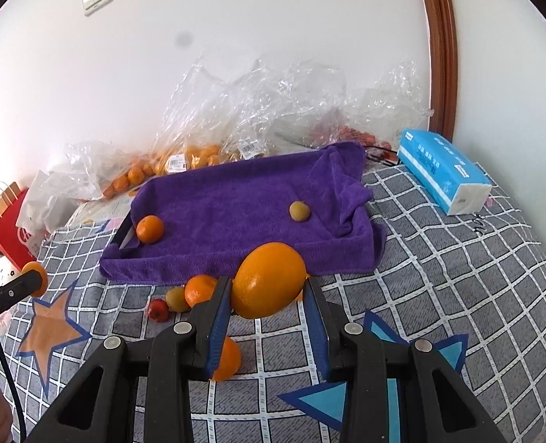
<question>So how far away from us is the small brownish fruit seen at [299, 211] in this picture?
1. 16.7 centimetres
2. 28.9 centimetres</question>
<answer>2.</answer>
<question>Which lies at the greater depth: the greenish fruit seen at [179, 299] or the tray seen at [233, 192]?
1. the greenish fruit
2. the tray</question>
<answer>2.</answer>
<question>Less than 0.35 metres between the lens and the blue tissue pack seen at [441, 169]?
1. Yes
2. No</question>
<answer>1.</answer>
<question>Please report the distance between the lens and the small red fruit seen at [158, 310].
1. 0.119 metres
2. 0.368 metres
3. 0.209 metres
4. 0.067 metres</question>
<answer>3.</answer>
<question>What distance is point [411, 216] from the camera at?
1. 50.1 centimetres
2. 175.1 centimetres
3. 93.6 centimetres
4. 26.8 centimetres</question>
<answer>4.</answer>
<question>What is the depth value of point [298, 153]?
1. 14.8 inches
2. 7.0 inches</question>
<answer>1.</answer>
